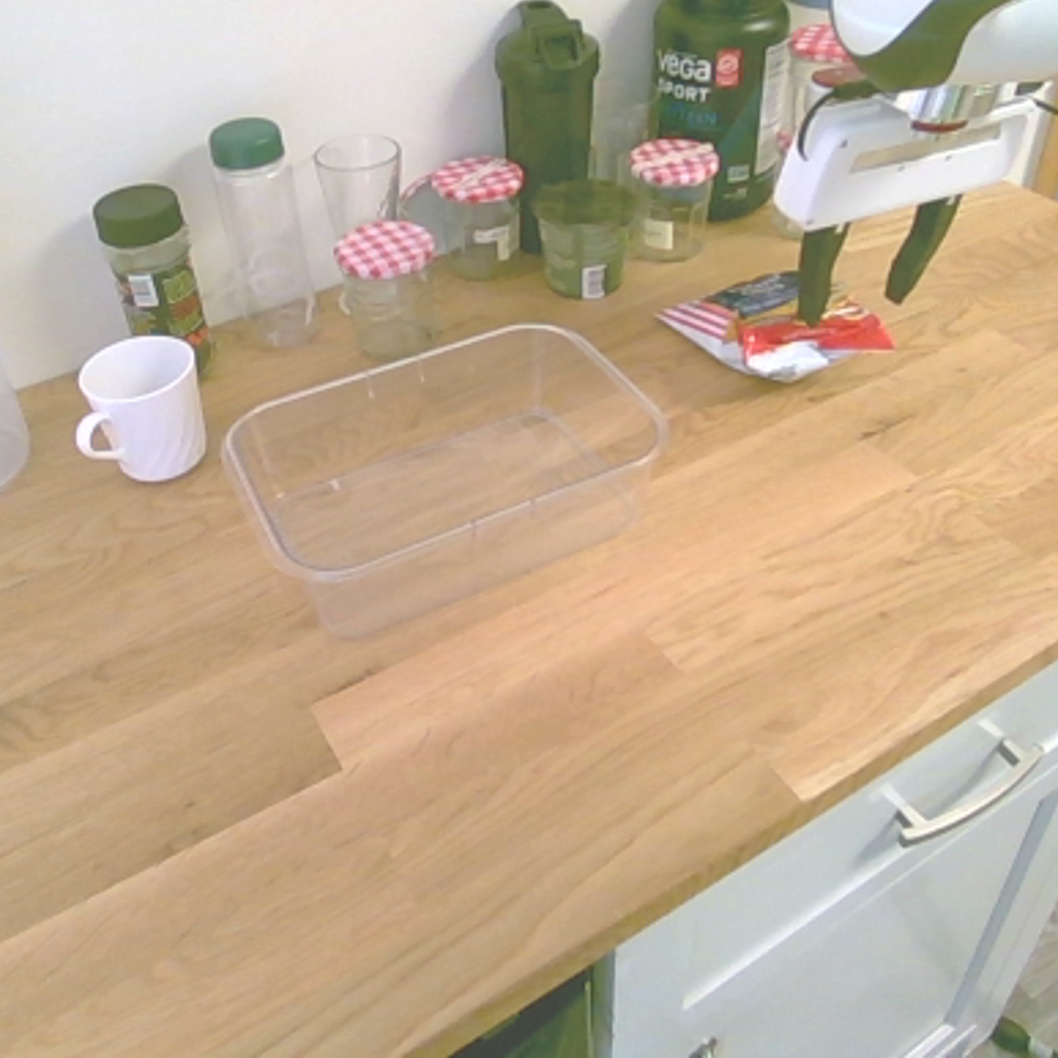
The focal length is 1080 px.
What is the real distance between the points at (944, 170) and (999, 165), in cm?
5.5
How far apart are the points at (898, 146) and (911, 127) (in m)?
0.015
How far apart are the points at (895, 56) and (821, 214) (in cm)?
17.2
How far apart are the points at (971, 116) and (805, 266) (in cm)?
14.9
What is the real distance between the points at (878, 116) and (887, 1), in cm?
15.7
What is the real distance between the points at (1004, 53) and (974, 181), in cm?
23.2
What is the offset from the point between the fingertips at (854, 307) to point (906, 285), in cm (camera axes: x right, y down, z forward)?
4.0, -1.7, 0.1
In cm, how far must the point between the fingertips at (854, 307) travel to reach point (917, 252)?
5.9
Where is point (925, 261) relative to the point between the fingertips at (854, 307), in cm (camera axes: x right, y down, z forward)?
4.8, -3.4, -1.4
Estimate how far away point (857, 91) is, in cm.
68.1
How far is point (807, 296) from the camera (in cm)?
79.2
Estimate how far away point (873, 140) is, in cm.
69.3
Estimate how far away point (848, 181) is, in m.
0.707
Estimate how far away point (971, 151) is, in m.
0.744
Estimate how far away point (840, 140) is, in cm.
68.1
